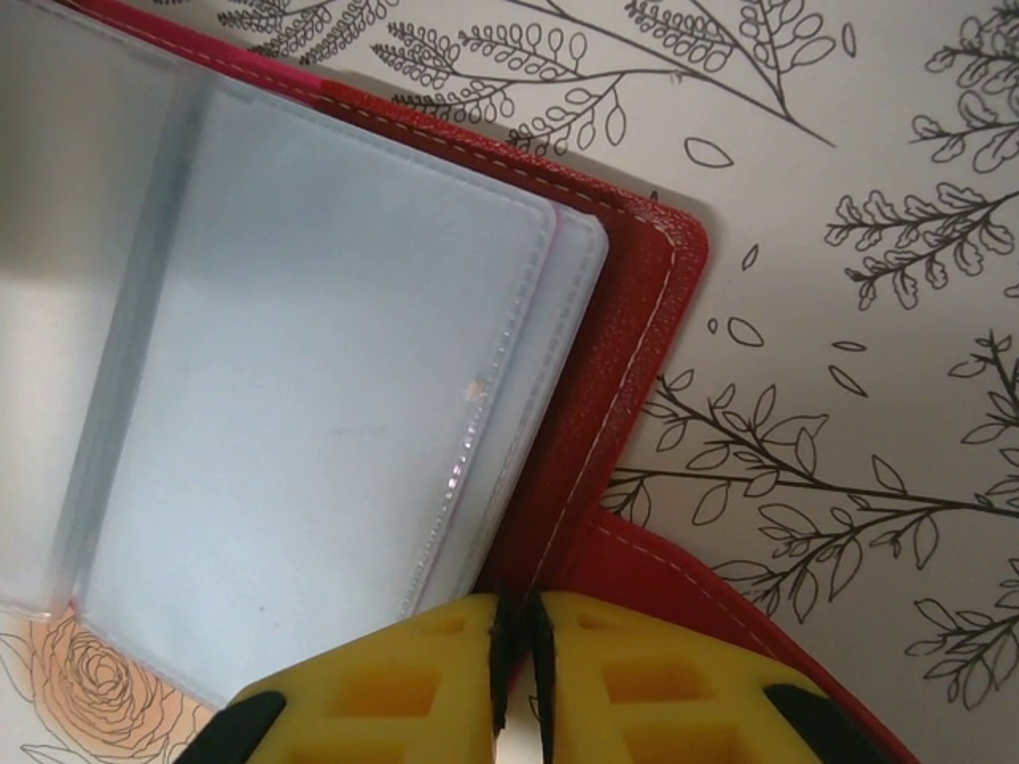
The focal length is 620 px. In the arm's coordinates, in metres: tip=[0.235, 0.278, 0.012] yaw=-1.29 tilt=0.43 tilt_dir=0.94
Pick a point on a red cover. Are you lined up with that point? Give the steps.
Red cover: pixel (558, 541)
Where the gripper would land: (522, 618)
Error right in the image ≈ 0.006 m
Error up in the image ≈ 0.013 m
Image right, in the arm's axes = (cos(yaw), sin(yaw)) = (cos(-1.29), sin(-1.29)) = (0.277, -0.961)
Image up, in the arm's axes = (-sin(yaw), cos(yaw)) = (0.961, 0.277)
Move = error right * image right + error up * image up = 0.006 * (0.277, -0.961) + 0.013 * (0.961, 0.277) = (0.014, -0.002) m
Goal = tip + move = (0.235, 0.278) + (0.014, -0.002) = (0.249, 0.276) m
Distance to move = sqrt(0.014^2 + (-0.002)^2) = 0.014 m
Lined up (within 0.02 m)? 0.014 < 0.02, so yes
